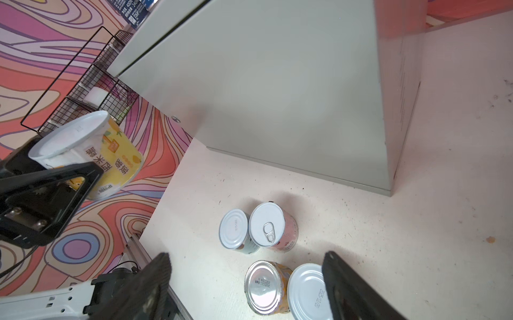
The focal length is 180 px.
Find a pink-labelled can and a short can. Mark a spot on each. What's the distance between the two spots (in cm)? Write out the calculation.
Pink-labelled can: at (273, 226), depth ~ 31.6 cm
Short can: at (266, 280), depth ~ 26.8 cm
Offset across the image ~ 6.2 cm
Depth offset = 31.6 - 26.8 = 4.8 cm
Straight-line distance = sqrt(offset across the image**2 + depth offset**2) = sqrt(6.2**2 + 4.8**2) = 7.8 cm
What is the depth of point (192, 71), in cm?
24.7
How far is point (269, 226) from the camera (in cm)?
32.1
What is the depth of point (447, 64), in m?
0.328
